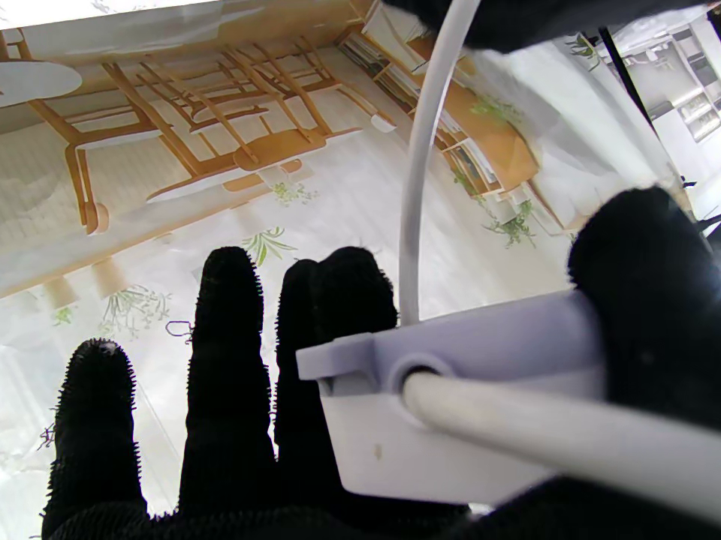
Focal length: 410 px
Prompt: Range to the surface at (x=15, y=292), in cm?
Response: 45.2 cm.

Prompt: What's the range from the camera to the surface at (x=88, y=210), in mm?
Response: 524 mm.

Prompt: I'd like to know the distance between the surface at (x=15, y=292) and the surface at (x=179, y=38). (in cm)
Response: 58.8 cm.

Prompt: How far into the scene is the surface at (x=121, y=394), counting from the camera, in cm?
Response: 9.7 cm.

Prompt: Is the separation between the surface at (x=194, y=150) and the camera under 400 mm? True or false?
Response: False.

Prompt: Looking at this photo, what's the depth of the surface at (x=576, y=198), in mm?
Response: 1033 mm.

